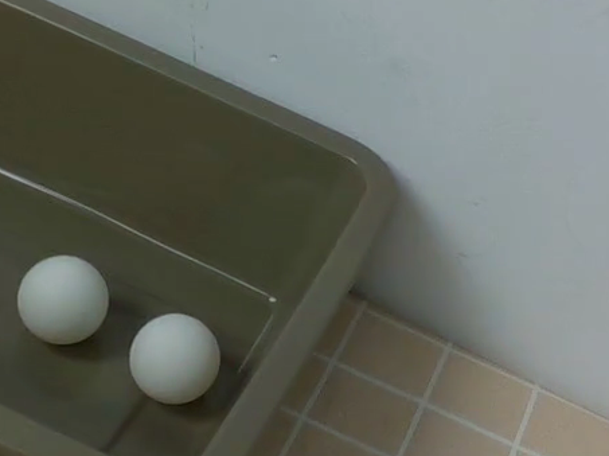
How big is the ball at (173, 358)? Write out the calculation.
Actual span ≈ 4.0 cm
Opposite edges: (143, 327), (206, 391)
Span in the image = √((206 − 143)² + (391 − 327)²) = 90 px
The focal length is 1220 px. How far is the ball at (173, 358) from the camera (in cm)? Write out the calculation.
Distance = focal length × actual span / span in the image = 1220 × 4.0 / 90 = 54.2 cm
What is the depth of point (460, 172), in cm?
56.6
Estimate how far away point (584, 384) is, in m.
0.608
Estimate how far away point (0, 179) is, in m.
0.639
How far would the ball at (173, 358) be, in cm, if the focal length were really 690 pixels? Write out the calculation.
Distance = focal length × actual span / span in the image = 690 × 4.0 / 90 = 30.7 cm
